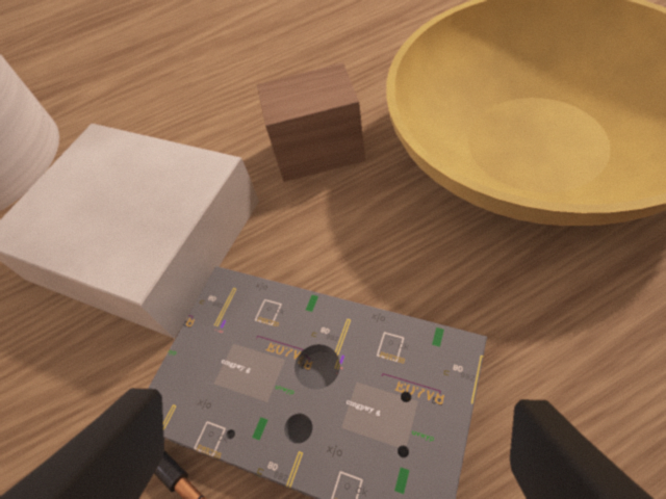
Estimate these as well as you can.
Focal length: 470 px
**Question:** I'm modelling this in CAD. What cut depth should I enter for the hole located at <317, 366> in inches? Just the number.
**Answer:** 0.4

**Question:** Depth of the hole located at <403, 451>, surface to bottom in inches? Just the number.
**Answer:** 0.3

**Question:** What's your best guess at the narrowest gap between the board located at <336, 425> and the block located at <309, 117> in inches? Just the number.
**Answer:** 3.0

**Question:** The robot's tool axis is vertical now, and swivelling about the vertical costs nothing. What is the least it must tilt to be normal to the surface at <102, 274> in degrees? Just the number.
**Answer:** 0

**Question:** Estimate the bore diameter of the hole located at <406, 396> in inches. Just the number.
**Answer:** 0.2

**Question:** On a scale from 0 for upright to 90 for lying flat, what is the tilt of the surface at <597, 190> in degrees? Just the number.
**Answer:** 62

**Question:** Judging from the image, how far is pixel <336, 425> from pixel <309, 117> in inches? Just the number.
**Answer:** 6.6

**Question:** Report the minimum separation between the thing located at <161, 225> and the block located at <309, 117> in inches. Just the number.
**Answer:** 0.8

